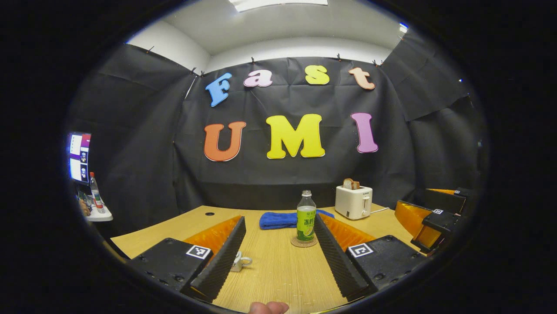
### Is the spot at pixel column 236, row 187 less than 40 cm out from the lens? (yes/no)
no

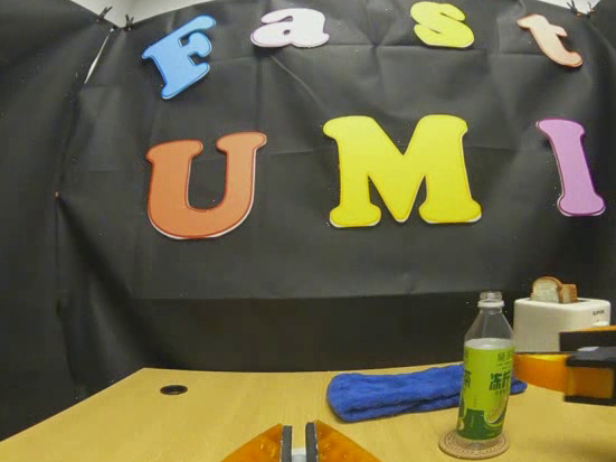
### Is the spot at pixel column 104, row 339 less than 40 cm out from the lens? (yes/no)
no

